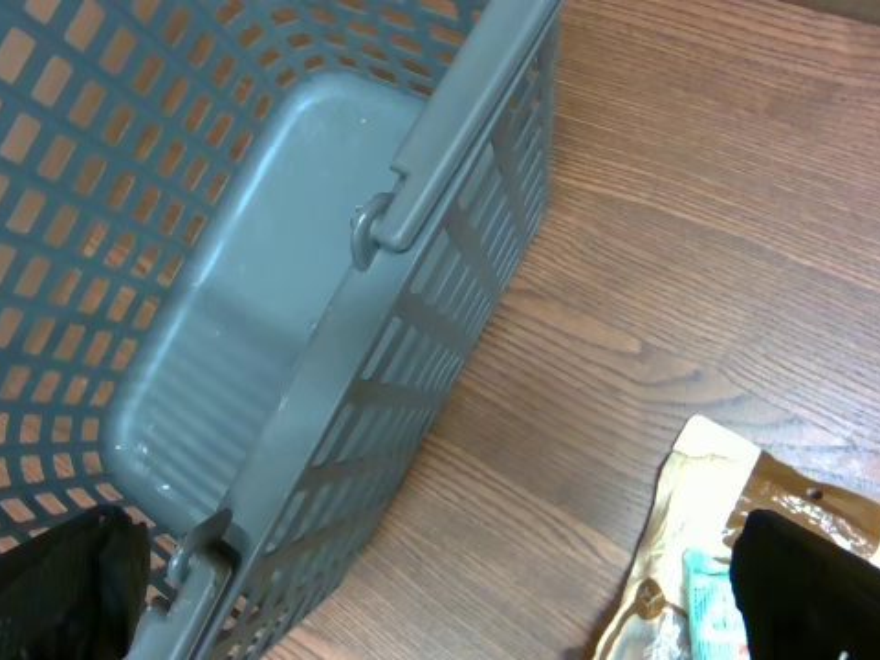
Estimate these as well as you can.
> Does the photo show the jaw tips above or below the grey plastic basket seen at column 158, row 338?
Below
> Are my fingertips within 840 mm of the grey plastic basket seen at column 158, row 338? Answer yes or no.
Yes
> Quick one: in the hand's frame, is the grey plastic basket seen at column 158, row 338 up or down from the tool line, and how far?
Down by 138 mm
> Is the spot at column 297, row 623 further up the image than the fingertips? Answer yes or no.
No
